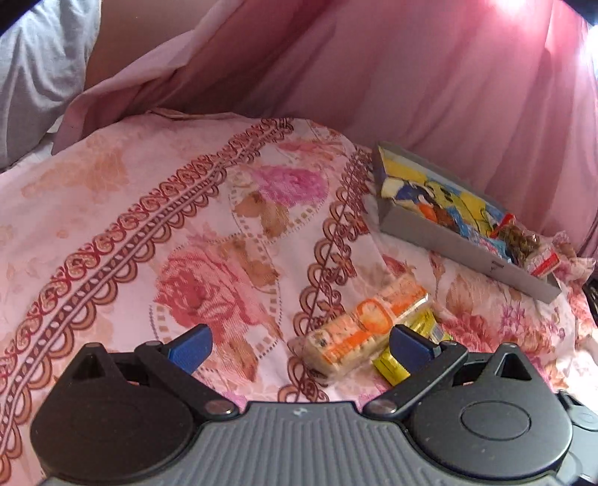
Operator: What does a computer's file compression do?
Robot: It encodes a file's data so that it takes up less storage space.
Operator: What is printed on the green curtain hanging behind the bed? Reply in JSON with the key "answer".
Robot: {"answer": "The curtain is pink, not green, and it looks plain with no print."}
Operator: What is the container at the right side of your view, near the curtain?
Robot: A grey open box
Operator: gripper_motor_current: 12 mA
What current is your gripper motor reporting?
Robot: 12 mA
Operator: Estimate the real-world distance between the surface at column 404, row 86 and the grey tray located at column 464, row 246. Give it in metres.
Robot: Estimated: 0.444 metres.
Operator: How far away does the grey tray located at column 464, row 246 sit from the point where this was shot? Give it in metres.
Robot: It's roughly 0.287 metres from the lens.
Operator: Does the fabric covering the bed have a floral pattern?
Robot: Yes, the fabric is decorated with flowers.
